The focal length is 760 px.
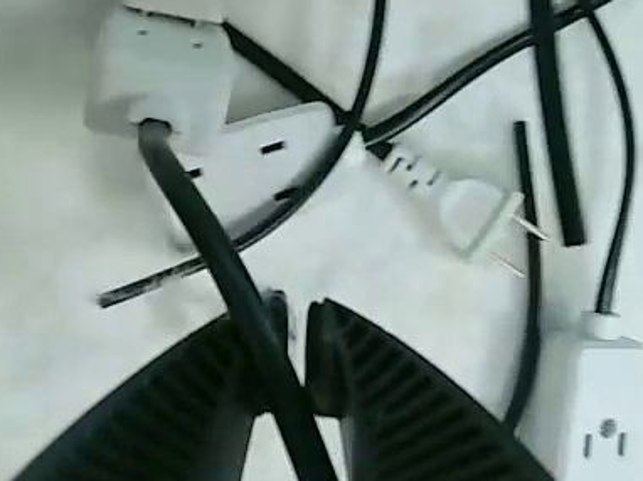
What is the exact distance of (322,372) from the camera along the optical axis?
124 mm

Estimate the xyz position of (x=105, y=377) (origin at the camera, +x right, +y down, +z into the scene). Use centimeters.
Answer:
(-5.6, 3.5, 19.8)

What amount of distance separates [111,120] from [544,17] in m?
0.092

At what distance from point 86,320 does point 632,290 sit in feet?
0.536

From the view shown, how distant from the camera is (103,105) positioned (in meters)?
0.152

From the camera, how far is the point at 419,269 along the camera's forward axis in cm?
21.8

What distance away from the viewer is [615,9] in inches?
9.00

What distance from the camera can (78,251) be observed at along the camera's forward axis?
0.194 metres

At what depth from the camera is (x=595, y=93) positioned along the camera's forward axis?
0.752 ft

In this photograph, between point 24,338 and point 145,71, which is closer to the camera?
point 145,71

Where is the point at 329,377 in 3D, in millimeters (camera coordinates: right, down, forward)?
(1, 22, 123)

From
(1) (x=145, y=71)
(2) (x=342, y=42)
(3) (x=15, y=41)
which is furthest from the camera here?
(2) (x=342, y=42)

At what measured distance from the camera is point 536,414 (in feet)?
0.731

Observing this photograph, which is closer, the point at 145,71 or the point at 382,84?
the point at 145,71

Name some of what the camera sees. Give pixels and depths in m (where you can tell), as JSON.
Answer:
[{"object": "white outlet socket", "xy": [603, 438], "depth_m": 0.215}, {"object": "loose white two-prong plug", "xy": [477, 216], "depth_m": 0.210}, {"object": "black cable", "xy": [209, 234]}, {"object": "white socket block", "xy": [159, 74], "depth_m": 0.152}]

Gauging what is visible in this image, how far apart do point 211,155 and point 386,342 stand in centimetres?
7.8

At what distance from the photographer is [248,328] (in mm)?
120

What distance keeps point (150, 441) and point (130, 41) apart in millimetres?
88
